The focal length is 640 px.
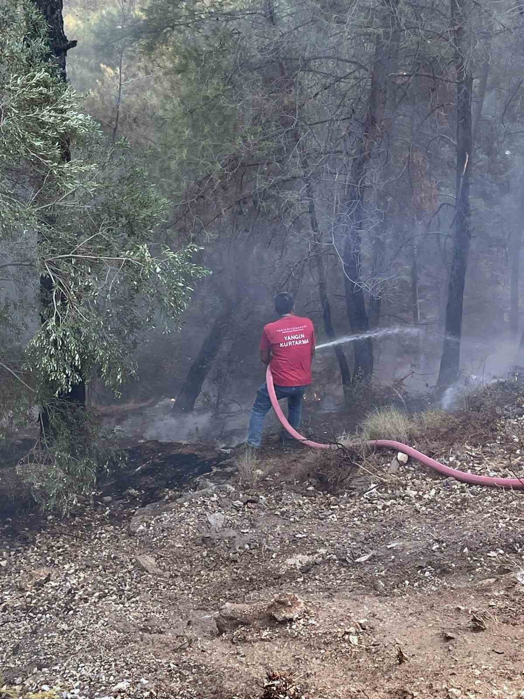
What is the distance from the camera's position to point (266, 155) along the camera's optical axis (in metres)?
9.19

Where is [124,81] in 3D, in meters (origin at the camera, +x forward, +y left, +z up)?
(11.27, 2.41, 4.71)

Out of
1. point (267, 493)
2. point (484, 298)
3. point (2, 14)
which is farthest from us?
point (484, 298)

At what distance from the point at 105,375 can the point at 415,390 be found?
670cm

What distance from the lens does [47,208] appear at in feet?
18.9

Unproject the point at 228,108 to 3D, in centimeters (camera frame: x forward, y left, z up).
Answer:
(895, 46, 337)

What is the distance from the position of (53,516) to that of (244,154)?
544 centimetres

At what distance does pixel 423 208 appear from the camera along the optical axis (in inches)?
419

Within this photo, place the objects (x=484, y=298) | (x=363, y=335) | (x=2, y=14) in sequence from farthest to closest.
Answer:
(x=484, y=298), (x=363, y=335), (x=2, y=14)

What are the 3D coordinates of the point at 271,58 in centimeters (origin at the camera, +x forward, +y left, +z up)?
(902, -14, 409)

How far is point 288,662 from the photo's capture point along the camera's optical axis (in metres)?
3.54

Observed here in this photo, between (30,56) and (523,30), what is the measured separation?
293 inches

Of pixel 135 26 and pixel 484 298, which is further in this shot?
pixel 484 298

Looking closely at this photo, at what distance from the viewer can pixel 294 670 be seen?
342cm

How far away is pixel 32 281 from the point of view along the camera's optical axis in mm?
7270

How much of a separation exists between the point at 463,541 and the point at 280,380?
11.0ft

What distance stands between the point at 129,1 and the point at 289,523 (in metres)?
10.4

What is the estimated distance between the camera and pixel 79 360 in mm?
5758

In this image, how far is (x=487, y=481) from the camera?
580cm

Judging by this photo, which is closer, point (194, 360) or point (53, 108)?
point (53, 108)

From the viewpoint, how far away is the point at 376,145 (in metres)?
9.49

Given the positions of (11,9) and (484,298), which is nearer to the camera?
(11,9)

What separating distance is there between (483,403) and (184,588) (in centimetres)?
444
